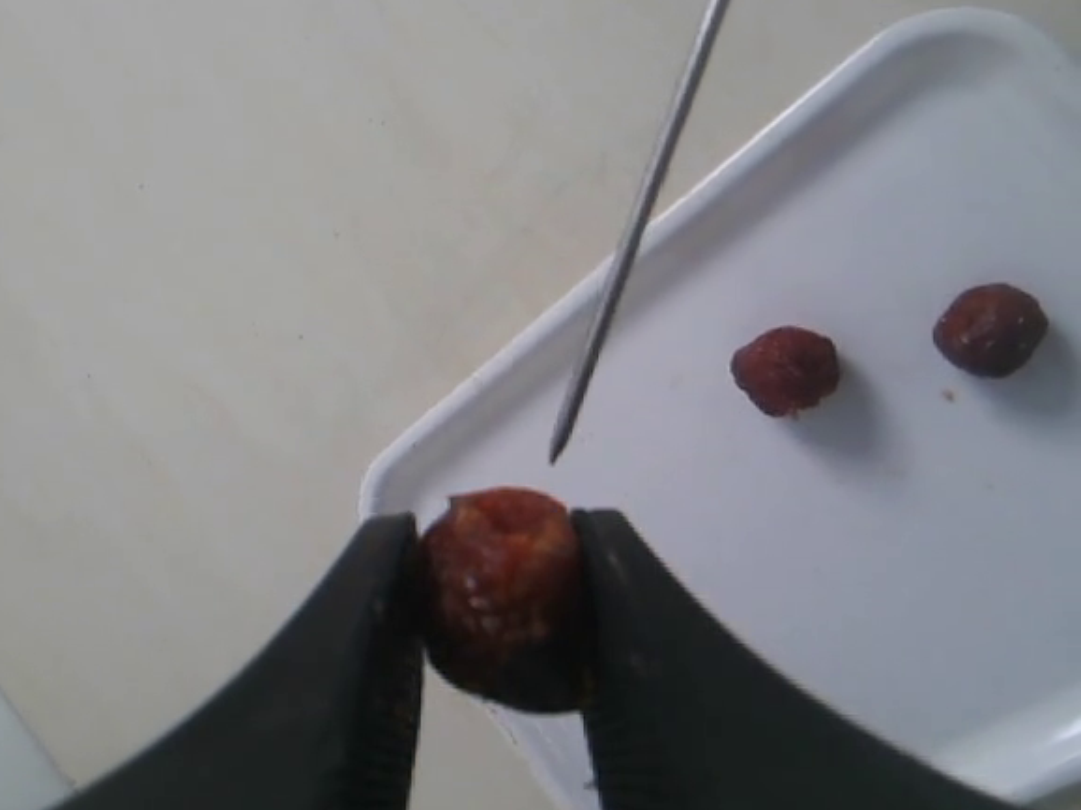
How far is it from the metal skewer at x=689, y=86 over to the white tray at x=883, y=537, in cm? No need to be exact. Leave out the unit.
14

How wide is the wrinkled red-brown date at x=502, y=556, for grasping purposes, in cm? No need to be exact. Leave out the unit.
2

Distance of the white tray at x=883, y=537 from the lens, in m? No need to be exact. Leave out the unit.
0.27

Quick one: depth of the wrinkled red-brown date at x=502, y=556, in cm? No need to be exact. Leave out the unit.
10

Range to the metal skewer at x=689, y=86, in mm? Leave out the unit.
277

